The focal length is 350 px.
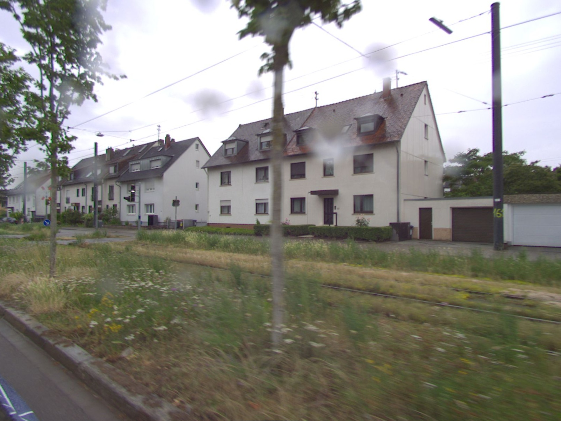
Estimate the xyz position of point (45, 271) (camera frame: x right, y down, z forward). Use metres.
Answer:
(-5.06, 1.28, 7.43)

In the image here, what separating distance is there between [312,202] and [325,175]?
228 centimetres

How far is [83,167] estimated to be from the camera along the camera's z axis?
6235 cm

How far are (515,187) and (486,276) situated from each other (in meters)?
17.2

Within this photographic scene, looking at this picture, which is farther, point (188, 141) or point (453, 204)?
point (188, 141)

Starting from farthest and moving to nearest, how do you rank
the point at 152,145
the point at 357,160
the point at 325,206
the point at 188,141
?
the point at 152,145 → the point at 188,141 → the point at 325,206 → the point at 357,160

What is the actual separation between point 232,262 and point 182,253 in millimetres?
4169

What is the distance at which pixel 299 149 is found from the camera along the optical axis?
92.5 feet

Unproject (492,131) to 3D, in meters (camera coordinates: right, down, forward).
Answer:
(10.00, -3.64, 16.65)

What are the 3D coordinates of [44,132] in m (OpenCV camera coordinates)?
(-4.42, -1.42, 6.47)

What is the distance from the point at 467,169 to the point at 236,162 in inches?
763

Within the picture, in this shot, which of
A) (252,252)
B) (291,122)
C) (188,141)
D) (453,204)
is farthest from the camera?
(188,141)

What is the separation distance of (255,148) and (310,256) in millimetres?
21593

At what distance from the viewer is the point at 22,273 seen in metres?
7.73

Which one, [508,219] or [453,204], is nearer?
[508,219]

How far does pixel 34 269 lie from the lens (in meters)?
8.43

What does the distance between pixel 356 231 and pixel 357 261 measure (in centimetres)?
981

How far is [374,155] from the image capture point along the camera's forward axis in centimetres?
2410

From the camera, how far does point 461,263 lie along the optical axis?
9.59 meters

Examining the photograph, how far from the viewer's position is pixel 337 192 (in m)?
25.7

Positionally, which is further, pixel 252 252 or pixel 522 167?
pixel 522 167

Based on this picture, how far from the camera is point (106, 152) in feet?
188

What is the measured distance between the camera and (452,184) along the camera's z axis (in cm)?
3088
